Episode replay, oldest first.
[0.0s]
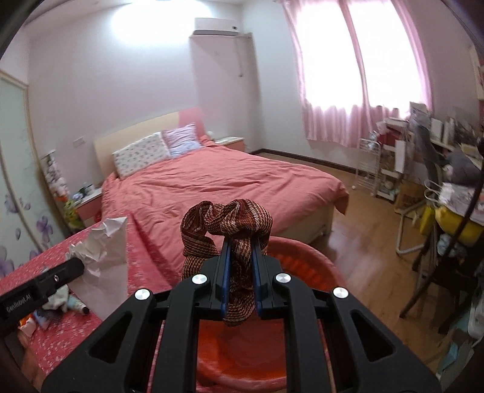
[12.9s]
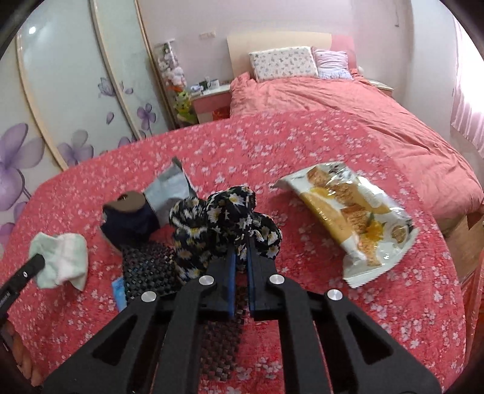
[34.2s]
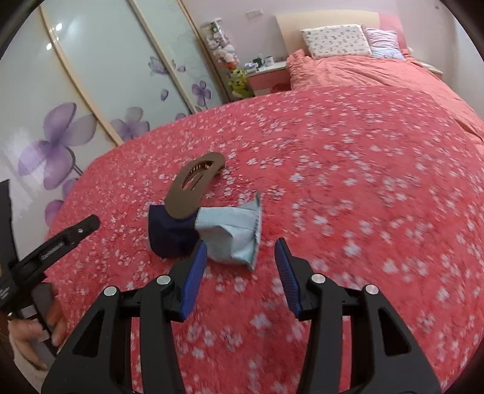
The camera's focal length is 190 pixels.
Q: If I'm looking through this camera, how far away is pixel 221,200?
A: It's about 19 cm away.
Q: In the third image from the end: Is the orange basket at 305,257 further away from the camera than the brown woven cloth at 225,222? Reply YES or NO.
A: YES
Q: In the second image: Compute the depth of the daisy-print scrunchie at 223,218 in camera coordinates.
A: 11 cm.
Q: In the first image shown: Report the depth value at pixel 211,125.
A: It's roughly 258 cm from the lens.
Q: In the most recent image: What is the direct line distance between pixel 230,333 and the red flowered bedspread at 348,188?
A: Roughly 15 cm in a straight line.
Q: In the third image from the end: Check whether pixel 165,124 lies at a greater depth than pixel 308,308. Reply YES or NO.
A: YES
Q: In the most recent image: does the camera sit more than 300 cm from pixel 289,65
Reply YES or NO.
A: NO
